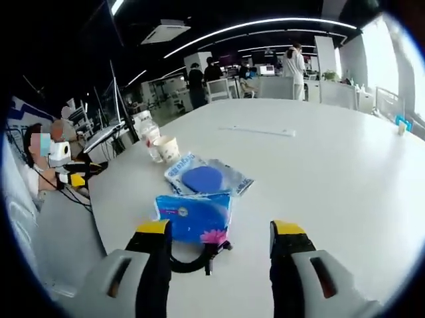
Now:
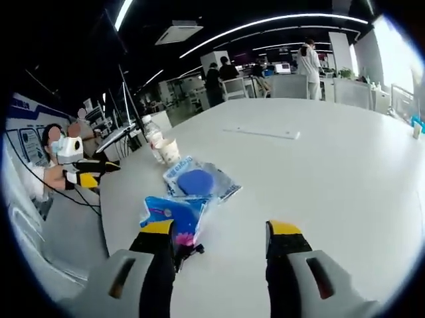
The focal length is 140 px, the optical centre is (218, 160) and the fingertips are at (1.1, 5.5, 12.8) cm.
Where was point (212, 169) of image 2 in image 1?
[219, 165]
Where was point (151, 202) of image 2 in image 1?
[163, 201]
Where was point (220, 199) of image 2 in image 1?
[237, 193]
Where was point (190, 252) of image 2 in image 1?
[217, 250]
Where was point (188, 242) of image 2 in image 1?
[220, 240]
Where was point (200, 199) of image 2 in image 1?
[216, 195]
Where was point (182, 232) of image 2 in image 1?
[207, 230]
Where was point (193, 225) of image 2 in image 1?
[220, 222]
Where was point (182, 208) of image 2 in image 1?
[201, 205]
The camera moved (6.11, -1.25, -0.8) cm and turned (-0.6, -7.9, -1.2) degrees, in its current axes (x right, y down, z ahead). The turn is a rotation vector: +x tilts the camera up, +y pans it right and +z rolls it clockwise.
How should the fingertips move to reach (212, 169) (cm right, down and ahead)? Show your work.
Match in image 1: (219, 165)
Lens distortion: small
With the camera's turn undone = (219, 165) rotated by (0.6, 7.9, 1.2) degrees = (238, 164)
Parallax in x = 238 - 212 = 26 px
Pixels from centre = 238 - 218 = 20 px
Depth = (focal length * move right - pixels from centre * move ahead) / parallax = (140 * 6.11 - 20 * (-0.8)) / 26 = (855.4 - (-16)) / 26 = 871.4 / 26 = 33.5 cm
Right of the camera: about -1.3 cm
Down from the camera: about 2.0 cm
Offset = (right, down, depth) - fingertips = (-1.3, 2.0, 33.5) - (1.1, 5.5, 12.8) = (-2.4, -3.5, 20.7) cm
Would the fingertips close on that exact spot? no
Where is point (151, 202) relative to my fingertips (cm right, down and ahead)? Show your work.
Match in image 1: (163, 201)
Lens distortion: too large to triangulate
Estimated depth: about 22.8 cm
Right of the camera: about -12.2 cm
Down from the camera: about 7.6 cm
Offset = (right, down, depth) - fingertips = (-12.2, 7.6, 22.8) - (1.1, 5.5, 12.8) = (-13.3, 2.1, 10.0) cm
Would the fingertips close on that exact spot? no
